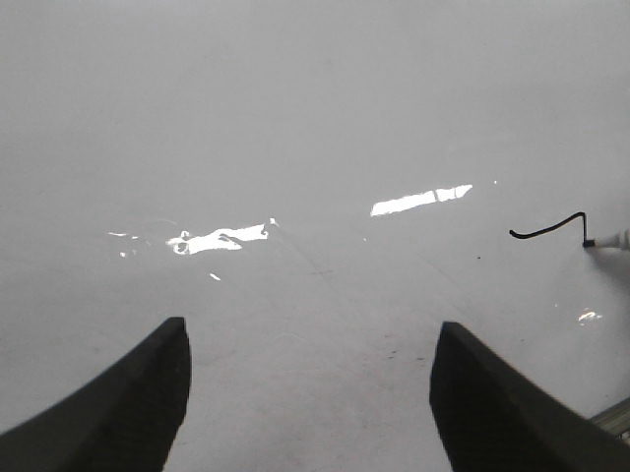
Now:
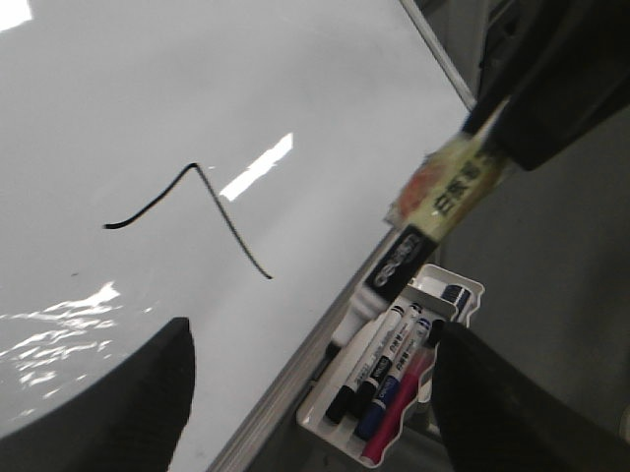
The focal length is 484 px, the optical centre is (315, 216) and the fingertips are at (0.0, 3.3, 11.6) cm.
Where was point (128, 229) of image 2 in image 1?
[524, 241]
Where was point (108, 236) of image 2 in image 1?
[508, 240]
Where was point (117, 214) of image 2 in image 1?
[521, 227]
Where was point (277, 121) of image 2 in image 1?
out of view
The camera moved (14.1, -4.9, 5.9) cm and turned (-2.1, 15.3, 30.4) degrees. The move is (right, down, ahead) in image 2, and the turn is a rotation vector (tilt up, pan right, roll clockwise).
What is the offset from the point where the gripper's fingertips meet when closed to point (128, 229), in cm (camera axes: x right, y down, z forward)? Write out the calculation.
Match in image 1: (524, 241)
Lens distortion: small
With the camera's turn undone = (524, 241) rotated by (2.1, -15.3, -30.4) degrees = (370, 153)
Parallax in x = 370 - 128 = 242 px
Pixels from centre = 370 - 315 = 55 px
Depth = (focal length × move right - pixels from centre × move ahead) / parallax = (484 × 14.1 - 55 × 5.9) / 242 = (6824.4 - 324.5) / 242 = 6499.9 / 242 = 26.9 cm
Right of the camera = (x - centre x) × depth / focal length = (128 - 315) × 26.9 / 484 = -10.4 cm
Down from the camera = (y - centre y) × depth / focal length = (229 - 216) × 26.9 / 484 = 0.7 cm
From the fingertips = (right, down, depth) - fingertips = (-10.4, 0.7, 26.9) - (0.0, 3.3, 11.6) = (-10.4, -2.6, 15.3) cm
Between the fingers? no
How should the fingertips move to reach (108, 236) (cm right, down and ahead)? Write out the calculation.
Match in image 1: (508, 240)
Lens distortion: small
With the camera's turn undone = (508, 240) rotated by (2.1, -15.3, -30.4) degrees = (358, 160)
Parallax in x = 358 - 108 = 250 px
Pixels from centre = 358 - 315 = 43 px
Depth = (focal length × move right - pixels from centre × move ahead) / parallax = (484 × 14.1 - 43 × 5.9) / 250 = (6824.4 - 253.7) / 250 = 6570.7 / 250 = 26.3 cm
Right of the camera = (x - centre x) × depth / focal length = (108 - 315) × 26.3 / 484 = -11.2 cm
Down from the camera = (y - centre y) × depth / focal length = (236 - 216) × 26.3 / 484 = 1.1 cm
From the fingertips = (right, down, depth) - fingertips = (-11.2, 1.1, 26.3) - (0.0, 3.3, 11.6) = (-11.2, -2.2, 14.7) cm
Between the fingers? no
